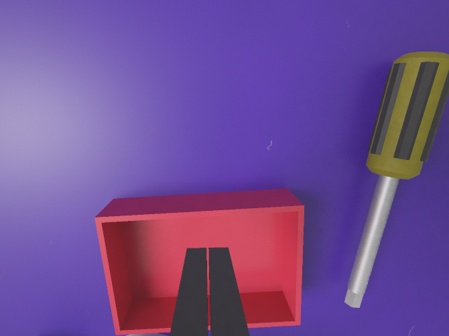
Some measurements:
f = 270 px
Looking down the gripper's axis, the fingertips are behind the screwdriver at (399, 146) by 4 cm.
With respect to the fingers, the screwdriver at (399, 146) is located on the right.
